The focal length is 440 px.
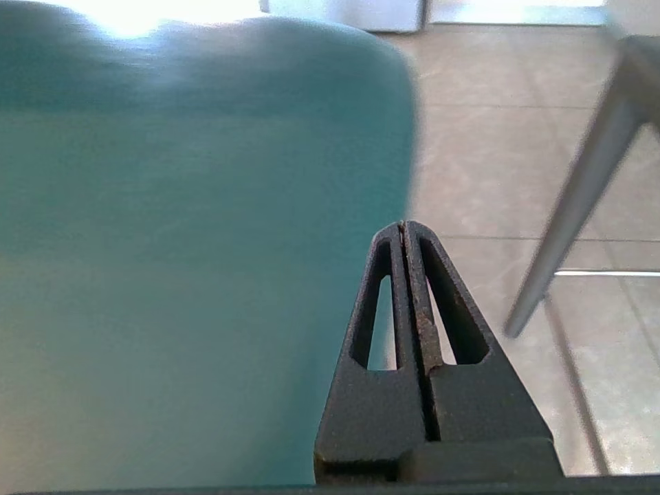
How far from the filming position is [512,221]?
42.95 inches

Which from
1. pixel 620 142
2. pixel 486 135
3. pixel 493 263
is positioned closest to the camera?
pixel 620 142

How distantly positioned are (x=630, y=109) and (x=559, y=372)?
52.6 cm

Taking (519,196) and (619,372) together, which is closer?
(619,372)

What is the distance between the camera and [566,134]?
1.34 meters

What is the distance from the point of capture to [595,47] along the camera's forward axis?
170.2 centimetres

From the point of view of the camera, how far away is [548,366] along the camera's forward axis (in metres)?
0.82

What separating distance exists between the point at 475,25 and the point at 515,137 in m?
0.81

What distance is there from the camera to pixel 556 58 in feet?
5.46

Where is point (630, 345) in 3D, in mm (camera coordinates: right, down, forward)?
(610, 199, 837)

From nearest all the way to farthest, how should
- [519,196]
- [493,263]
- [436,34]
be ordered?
[493,263] → [519,196] → [436,34]

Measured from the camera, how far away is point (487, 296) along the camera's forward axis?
942mm

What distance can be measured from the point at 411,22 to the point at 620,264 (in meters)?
1.30

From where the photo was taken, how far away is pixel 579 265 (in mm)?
982

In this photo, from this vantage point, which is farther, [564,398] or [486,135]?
[486,135]

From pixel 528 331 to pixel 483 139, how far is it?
0.69 m

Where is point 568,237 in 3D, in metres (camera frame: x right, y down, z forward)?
(0.369, -0.015, 0.646)

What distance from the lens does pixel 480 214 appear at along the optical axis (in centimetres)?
111.1

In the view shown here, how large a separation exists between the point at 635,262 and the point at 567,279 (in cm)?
18.7

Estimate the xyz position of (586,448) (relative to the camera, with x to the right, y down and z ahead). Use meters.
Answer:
(0.440, 0.345, 0.712)

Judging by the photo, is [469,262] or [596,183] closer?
[596,183]

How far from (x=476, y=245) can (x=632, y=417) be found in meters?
0.47

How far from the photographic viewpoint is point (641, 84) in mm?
448
